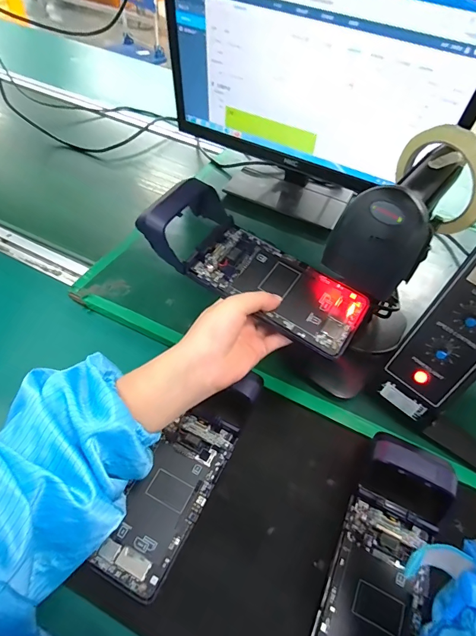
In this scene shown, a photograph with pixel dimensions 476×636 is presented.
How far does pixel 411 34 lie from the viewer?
0.428m

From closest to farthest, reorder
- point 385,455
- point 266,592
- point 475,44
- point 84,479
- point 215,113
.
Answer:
point 84,479 → point 266,592 → point 385,455 → point 475,44 → point 215,113

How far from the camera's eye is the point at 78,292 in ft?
1.660

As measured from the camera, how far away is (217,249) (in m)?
0.370

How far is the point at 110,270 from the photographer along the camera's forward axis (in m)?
0.540

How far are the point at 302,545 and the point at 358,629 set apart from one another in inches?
2.83

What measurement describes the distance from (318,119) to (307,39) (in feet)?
0.341

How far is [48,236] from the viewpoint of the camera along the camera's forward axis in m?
0.756

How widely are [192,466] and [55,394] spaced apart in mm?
152

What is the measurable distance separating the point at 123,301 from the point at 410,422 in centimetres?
38.8

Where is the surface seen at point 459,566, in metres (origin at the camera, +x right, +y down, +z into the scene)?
(0.129, 0.145, 0.218)

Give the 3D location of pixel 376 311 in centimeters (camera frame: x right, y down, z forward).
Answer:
(17.6, -0.8, 47.4)

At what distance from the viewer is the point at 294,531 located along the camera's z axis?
14.06 inches

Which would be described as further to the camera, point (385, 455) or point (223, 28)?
point (223, 28)

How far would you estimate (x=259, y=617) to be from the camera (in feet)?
1.038

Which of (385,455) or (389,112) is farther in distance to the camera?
(389,112)

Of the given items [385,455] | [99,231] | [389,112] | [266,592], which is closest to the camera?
[266,592]

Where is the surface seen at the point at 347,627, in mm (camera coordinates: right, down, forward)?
(90, 255, 309)

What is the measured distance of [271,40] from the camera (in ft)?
1.648

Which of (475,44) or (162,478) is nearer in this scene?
(162,478)

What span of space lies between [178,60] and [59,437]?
1.896 ft

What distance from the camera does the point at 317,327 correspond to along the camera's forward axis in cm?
33.6

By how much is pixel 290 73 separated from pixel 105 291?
40.2cm
